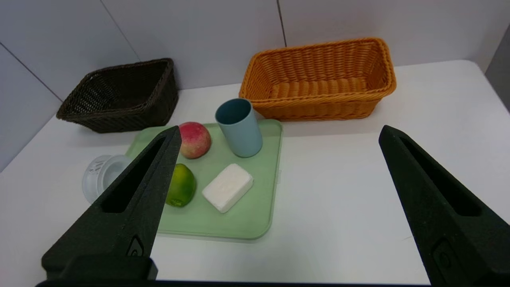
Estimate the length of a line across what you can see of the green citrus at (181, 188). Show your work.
Physical size ≈ 7.2 cm
Opposite edges: (177, 206), (188, 168)
Size in the image = √((188 − 177)² + (206 − 168)²) = 40 px
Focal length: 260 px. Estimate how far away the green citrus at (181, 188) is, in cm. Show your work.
Depth = focal length × physical size / size in the image = 260 × 7.2 / 40 = 46.8 cm
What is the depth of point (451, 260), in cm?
7.0
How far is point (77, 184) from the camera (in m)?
0.600
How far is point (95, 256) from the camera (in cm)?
5.7
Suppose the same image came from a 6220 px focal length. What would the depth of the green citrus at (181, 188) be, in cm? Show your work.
Depth = focal length × physical size / size in the image = 6220 × 7.2 / 40 = 1119.6 cm
